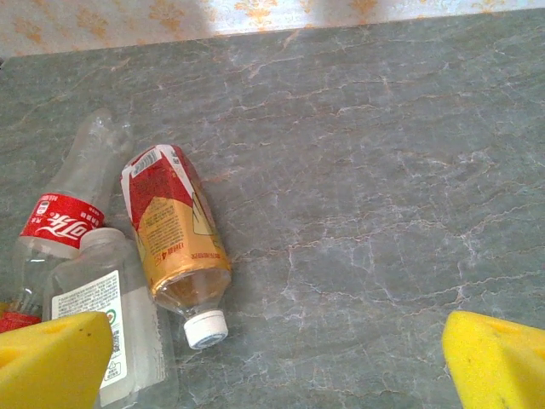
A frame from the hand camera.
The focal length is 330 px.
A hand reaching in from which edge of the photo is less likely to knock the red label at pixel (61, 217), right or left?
right
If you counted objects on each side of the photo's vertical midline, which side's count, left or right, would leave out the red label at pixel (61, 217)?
right
